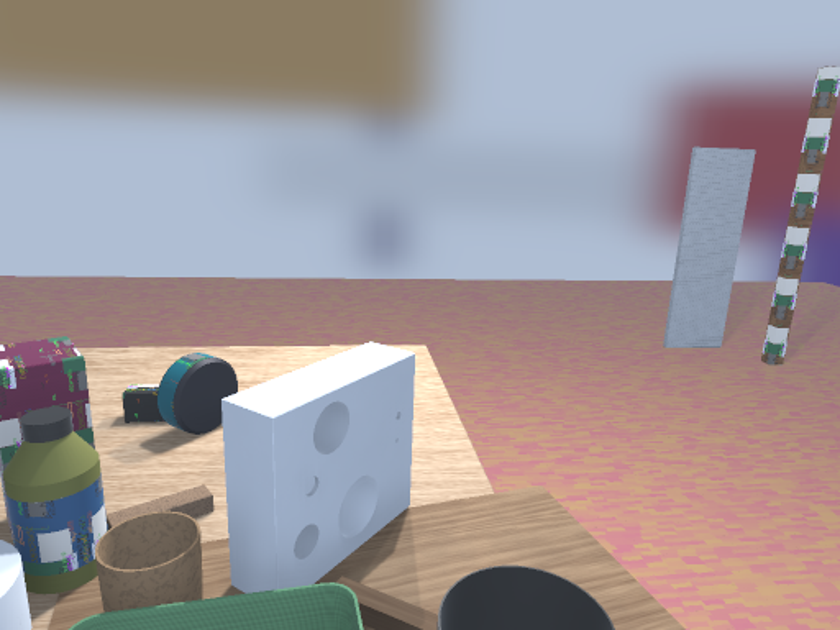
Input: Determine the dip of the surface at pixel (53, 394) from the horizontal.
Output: 90°
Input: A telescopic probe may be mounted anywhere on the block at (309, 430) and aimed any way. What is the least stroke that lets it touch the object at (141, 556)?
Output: 0.8 inches
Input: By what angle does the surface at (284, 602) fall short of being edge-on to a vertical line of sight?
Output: 0°
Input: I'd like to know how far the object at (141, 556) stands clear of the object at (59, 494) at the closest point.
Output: 1.6 inches
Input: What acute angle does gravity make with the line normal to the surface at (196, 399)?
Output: 90°
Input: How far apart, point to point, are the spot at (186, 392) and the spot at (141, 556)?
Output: 9.2 inches
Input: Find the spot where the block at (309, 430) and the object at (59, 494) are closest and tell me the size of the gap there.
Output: 3.8 inches
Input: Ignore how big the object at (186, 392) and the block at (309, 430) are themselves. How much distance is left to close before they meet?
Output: 8.2 inches
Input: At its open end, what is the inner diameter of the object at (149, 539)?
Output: 2.3 inches
